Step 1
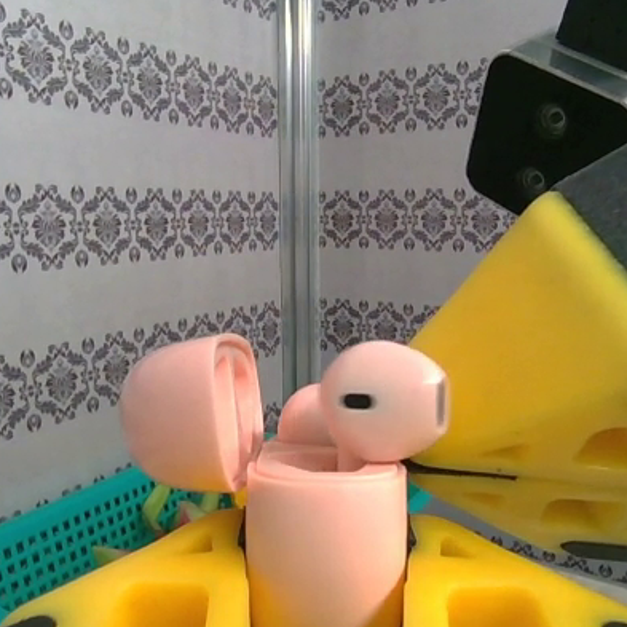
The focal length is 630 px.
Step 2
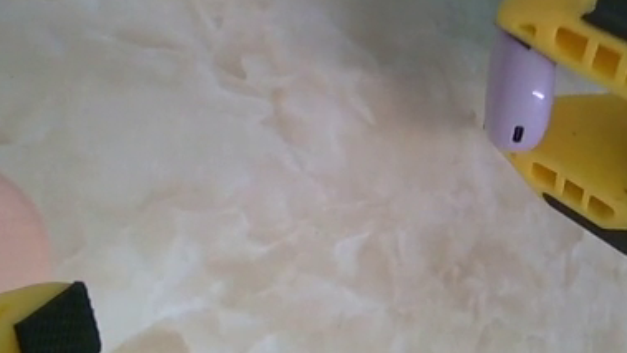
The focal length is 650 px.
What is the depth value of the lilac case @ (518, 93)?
207 mm.
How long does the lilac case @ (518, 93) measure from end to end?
34 mm.
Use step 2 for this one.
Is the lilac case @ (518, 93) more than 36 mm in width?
No.
